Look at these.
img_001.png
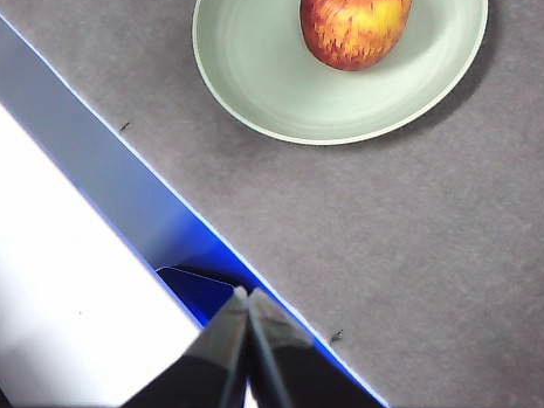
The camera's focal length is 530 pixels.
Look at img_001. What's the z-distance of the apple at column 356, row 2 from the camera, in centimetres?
31.3 cm from the camera.

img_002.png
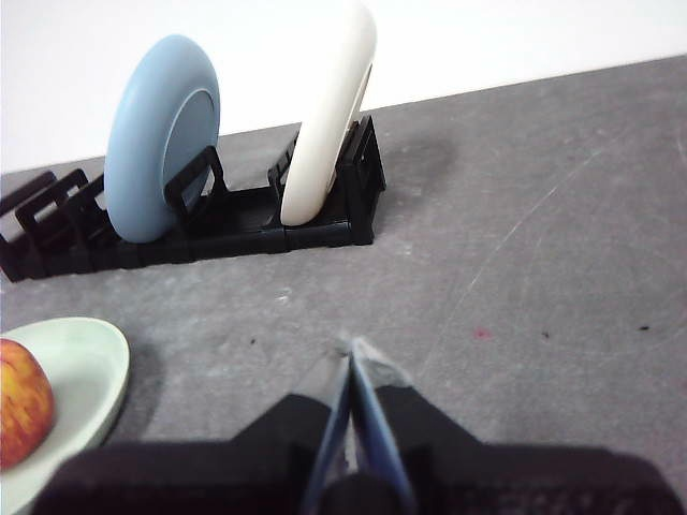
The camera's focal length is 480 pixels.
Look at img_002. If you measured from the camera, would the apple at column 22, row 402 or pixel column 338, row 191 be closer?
The apple at column 22, row 402 is in front.

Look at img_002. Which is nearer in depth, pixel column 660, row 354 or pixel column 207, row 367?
That's pixel column 660, row 354.

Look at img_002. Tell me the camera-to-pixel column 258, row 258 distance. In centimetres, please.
Pixel column 258, row 258 sits about 45.0 cm away.

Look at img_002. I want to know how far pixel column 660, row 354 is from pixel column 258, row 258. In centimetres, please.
approx 32.0 cm

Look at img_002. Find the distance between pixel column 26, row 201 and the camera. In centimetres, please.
I'd estimate 53.2 cm.

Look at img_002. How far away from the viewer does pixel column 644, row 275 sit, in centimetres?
Approximately 31.2 cm.

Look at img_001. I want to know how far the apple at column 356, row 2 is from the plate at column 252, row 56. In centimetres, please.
Best guess: 10.5 cm.

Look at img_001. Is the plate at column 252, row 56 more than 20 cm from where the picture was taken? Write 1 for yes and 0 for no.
1

